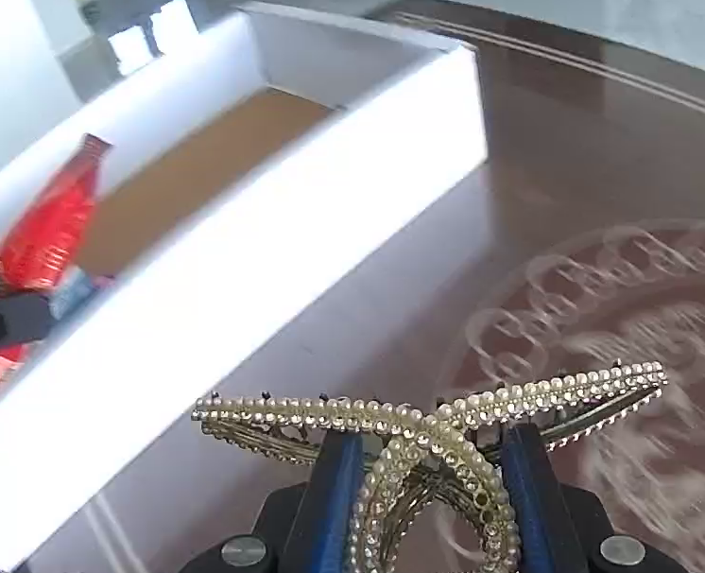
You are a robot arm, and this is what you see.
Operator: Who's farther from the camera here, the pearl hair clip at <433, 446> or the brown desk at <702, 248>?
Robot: The brown desk.
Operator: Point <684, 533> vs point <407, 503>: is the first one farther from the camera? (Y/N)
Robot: Y.
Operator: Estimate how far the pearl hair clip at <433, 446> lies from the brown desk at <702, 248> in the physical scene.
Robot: About 14.4 inches.
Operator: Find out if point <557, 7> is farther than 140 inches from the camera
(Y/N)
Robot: N.
